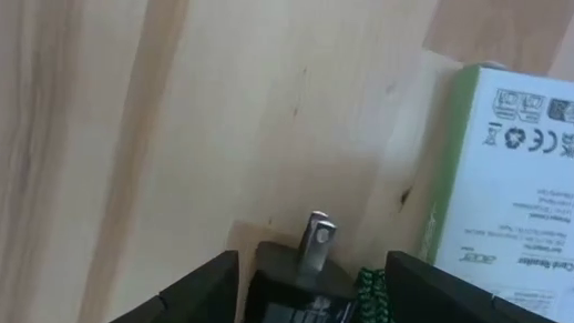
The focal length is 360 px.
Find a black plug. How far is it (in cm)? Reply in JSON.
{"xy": [293, 316], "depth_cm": 10.1}
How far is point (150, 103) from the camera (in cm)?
11.7
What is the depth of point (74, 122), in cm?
11.6
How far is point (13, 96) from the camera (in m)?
0.11
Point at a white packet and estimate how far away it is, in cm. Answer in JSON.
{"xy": [529, 182], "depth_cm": 11.6}
